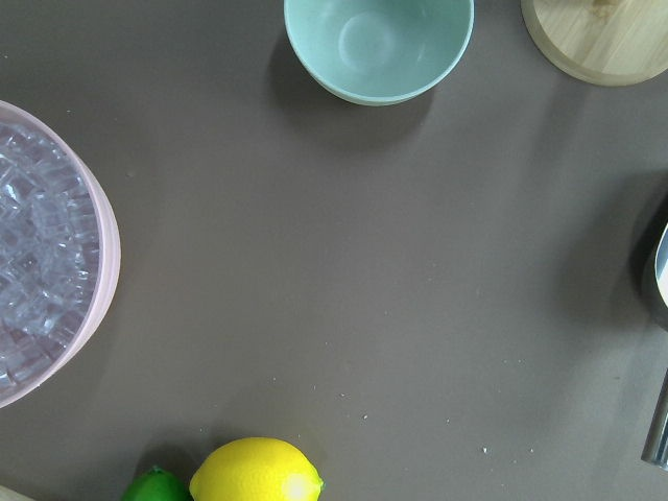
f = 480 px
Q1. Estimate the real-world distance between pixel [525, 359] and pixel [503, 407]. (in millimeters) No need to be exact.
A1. 42 mm

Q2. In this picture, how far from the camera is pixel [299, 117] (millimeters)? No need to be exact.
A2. 397 mm

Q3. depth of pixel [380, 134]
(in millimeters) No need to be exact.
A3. 397 mm

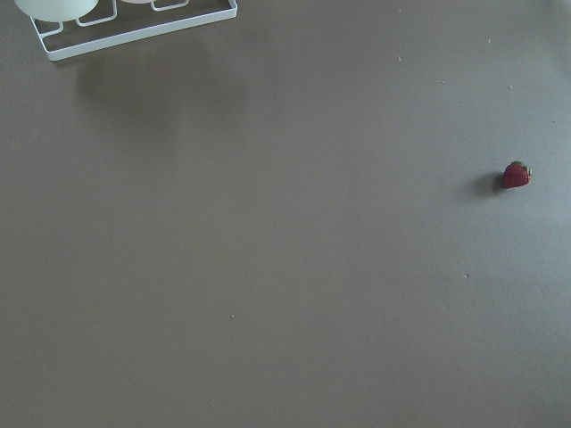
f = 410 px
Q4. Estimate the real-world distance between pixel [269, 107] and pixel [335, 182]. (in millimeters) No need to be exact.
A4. 122 mm

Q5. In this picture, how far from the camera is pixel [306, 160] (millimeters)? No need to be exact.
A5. 492 mm

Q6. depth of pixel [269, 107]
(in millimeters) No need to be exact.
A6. 504 mm

